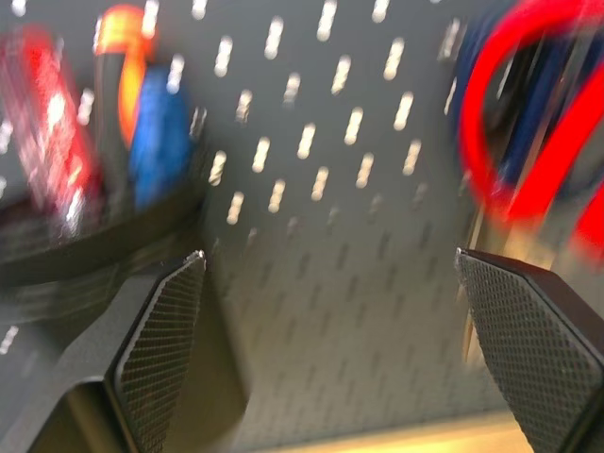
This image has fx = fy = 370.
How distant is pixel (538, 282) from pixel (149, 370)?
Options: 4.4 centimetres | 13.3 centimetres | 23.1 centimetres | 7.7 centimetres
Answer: 7.7 centimetres
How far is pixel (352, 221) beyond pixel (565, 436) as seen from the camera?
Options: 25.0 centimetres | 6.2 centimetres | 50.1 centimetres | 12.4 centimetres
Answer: 12.4 centimetres
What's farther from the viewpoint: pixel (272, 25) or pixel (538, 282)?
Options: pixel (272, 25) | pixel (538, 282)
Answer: pixel (272, 25)
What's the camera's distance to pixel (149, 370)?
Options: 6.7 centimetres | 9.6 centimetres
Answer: 6.7 centimetres
